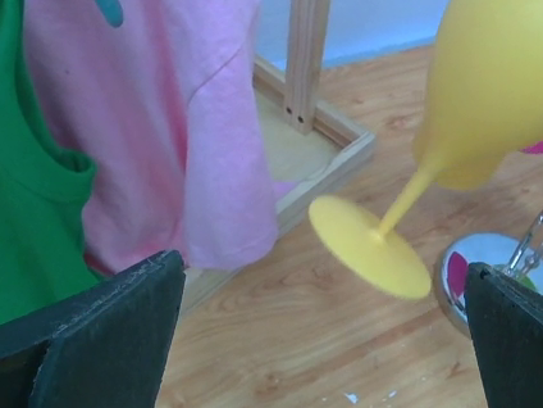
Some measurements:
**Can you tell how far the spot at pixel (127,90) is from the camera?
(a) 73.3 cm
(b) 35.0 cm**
b

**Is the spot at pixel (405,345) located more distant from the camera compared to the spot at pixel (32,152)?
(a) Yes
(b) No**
a

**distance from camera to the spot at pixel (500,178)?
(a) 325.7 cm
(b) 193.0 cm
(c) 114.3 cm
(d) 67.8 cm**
d

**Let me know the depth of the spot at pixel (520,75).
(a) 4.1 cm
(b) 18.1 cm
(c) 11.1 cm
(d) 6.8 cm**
b

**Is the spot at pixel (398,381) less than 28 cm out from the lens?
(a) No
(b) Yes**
a

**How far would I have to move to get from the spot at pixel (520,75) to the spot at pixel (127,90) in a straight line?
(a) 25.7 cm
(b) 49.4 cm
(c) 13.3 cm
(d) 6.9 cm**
a

